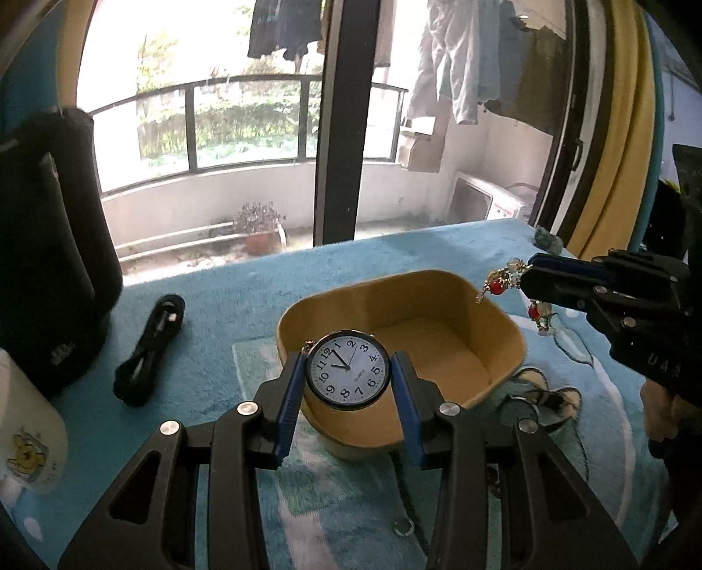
> Given the spot at pixel (242, 475) and the spot at pixel (543, 395), return the one closer to the camera. Return JSON.
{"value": "spot at pixel (242, 475)"}
> Give the depth of the spot at pixel (236, 178) relative to the camera. Answer in cm. Return JSON.
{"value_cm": 145.4}
> The spot at pixel (402, 494) vs the spot at pixel (168, 215): is the first one nearer the camera? Return JSON.
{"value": true}
